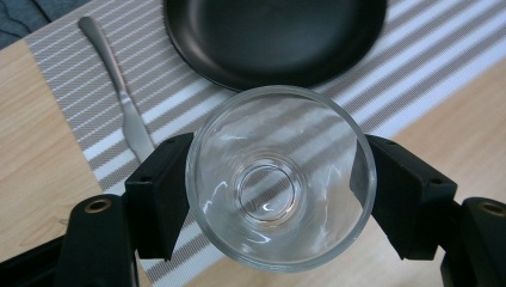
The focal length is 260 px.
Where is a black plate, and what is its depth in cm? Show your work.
Location: (275, 36)
Edge pixels: (174, 45), (371, 45)
Span in pixels = 371 − 174 = 197 px
Real span ≈ 17.6 cm
Depth = focal length × real span ÷ span in pixels = 260 × 17.6 ÷ 197 = 23.2 cm
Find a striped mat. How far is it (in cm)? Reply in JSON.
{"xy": [418, 66], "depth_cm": 24.4}
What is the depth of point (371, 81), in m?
0.242
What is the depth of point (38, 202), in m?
0.231
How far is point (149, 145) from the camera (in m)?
0.236
